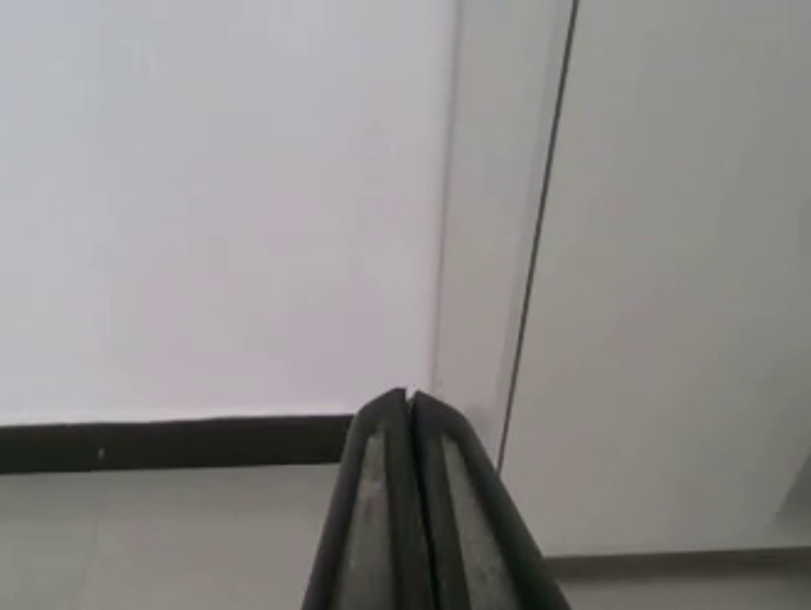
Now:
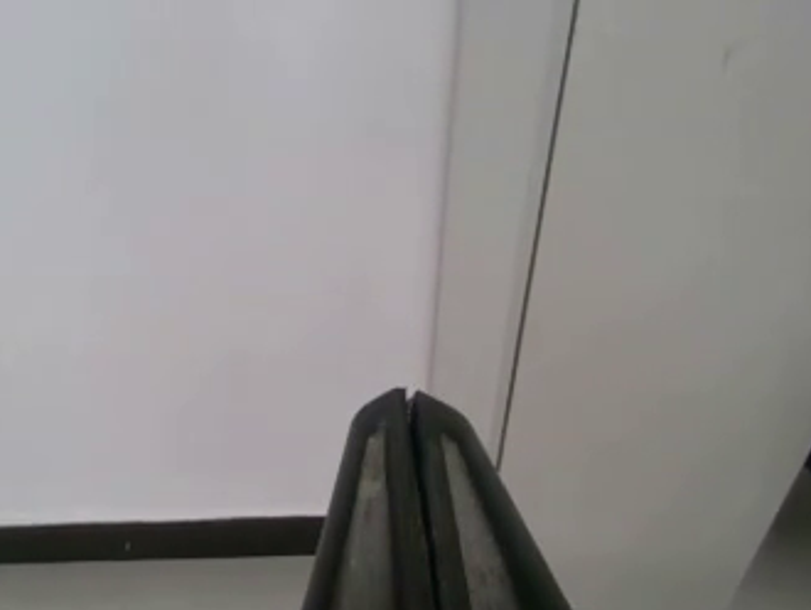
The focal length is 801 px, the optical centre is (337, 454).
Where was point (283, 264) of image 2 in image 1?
[272, 86]
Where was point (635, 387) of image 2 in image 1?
[706, 137]
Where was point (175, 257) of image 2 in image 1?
[146, 76]
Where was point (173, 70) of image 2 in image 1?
out of view
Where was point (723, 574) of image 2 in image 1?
[796, 427]
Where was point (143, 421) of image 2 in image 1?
[115, 294]
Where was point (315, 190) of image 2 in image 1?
out of view
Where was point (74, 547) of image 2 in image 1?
[42, 454]
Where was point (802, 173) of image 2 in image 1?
out of view
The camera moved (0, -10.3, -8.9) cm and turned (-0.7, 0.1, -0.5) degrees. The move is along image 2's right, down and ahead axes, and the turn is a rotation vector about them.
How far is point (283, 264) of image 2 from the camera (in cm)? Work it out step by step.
Match in image 1: (272, 86)
Lens distortion: small
Without the rotation = (272, 86) rotated by (0.7, -0.1, 0.5) degrees = (273, 73)
Parallax in y = 73 - 264 = -191 px
Pixels from centre = 73 - 454 = -381 px
Depth = (focal length × move down - pixels from centre × move ahead) / parallax = (801 × (-10.3) - (-381) × (-8.9)) / (-191) = (-8250.3 - 3390.9) / (-191) = -11641.2 / (-191) = 60.9 cm
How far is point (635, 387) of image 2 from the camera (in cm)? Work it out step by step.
Match in image 1: (706, 137)
Lens distortion: small
Without the rotation = (706, 137) rotated by (0.7, -0.1, 0.5) degrees = (709, 129)
Parallax in y = 129 - 387 = -258 px
Pixels from centre = 129 - 454 = -325 px
Depth = (focal length × move down - pixels from centre × move ahead) / parallax = (801 × (-10.3) - (-325) × (-8.9)) / (-258) = (-8250.3 - 2892.5) / (-258) = -11142.8 / (-258) = 43.2 cm
